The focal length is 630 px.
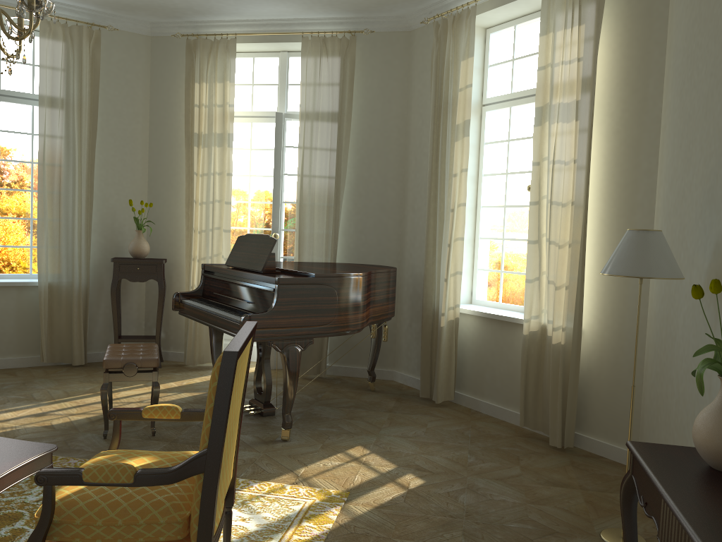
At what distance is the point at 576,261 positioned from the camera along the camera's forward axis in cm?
438

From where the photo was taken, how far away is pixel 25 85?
637 cm

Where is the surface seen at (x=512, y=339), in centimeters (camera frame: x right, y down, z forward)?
(123, 55, 506)

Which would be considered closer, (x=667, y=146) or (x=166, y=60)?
(x=667, y=146)

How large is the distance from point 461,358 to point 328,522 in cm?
266

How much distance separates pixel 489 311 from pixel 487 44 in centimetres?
245

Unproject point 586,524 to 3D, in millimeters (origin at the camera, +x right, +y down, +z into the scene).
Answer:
(1188, 1332, 3287)

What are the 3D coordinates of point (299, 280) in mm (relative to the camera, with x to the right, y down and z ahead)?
(-424, 65, 4295)

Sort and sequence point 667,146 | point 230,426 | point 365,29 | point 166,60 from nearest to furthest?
point 230,426 < point 667,146 < point 365,29 < point 166,60

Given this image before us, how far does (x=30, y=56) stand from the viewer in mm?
6375

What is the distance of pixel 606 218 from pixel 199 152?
409 centimetres

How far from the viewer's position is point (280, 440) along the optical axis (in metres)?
4.40

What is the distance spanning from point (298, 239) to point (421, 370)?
179cm

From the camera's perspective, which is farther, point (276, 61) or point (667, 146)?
point (276, 61)

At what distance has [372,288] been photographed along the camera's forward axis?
5083 millimetres

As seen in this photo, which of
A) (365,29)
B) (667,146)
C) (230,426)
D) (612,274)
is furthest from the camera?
(365,29)

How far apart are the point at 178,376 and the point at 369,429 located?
2.34m

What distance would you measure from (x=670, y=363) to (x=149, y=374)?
3325mm

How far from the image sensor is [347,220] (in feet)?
21.0

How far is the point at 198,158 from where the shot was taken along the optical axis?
21.3 feet

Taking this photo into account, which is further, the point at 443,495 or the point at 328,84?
the point at 328,84

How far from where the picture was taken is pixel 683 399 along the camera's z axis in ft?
10.8

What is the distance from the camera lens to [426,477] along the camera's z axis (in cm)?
384
